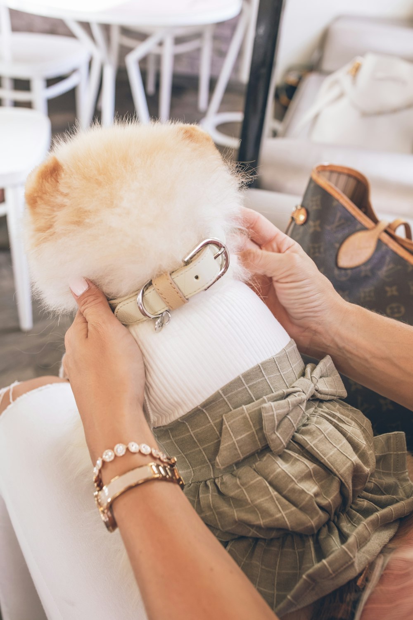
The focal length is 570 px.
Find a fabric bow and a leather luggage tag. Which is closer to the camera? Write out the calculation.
Fabric bow: at (276, 415), depth ~ 41.7 cm
Leather luggage tag: at (359, 246), depth ~ 57.2 cm
Compare the depths: 41.7 < 57.2
Answer: fabric bow
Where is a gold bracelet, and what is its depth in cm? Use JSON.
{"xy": [130, 483], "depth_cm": 38.2}
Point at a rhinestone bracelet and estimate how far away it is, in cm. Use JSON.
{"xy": [122, 452], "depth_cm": 39.2}
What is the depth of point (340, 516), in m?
0.420
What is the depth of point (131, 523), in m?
0.374
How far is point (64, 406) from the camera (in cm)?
56.0
